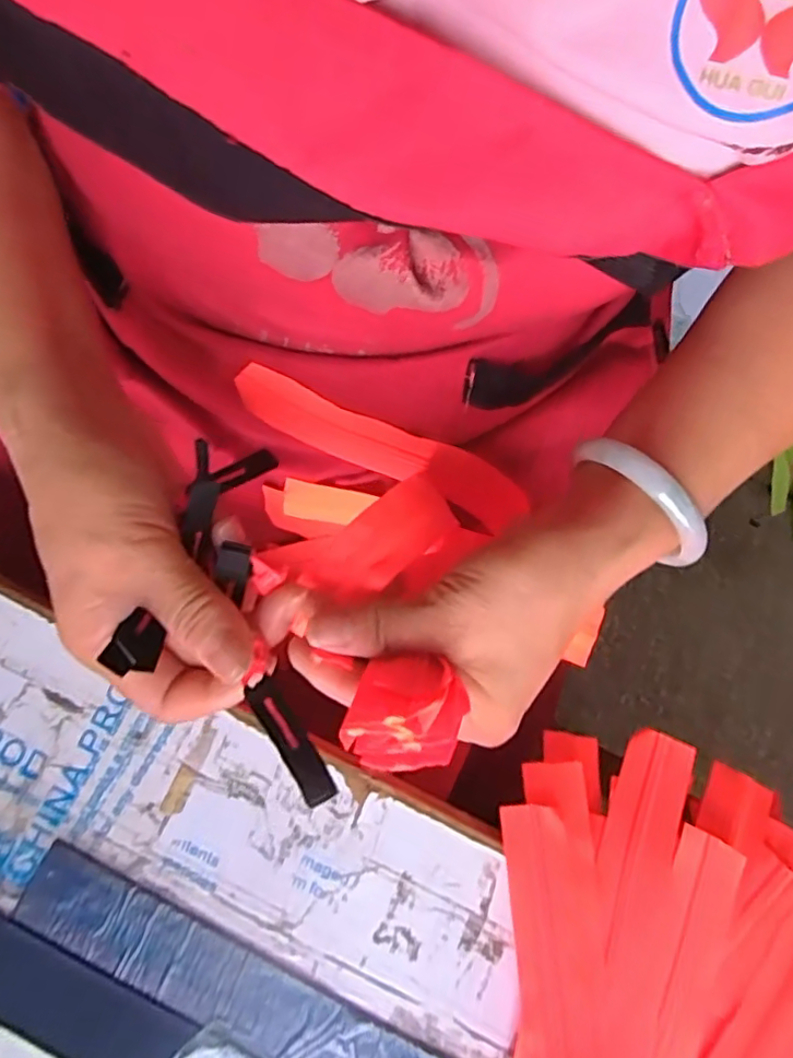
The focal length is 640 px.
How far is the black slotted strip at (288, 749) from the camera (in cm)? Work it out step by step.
Edges: (256, 684), (326, 802)
Actual size ≈ 4.7 cm
Apparent size = √((326 − 256)² + (802 − 684)²) = 137 px
Distance from the camera = focal length × actual size / apparent size = 640 × 4.7 / 137 = 22.0 cm
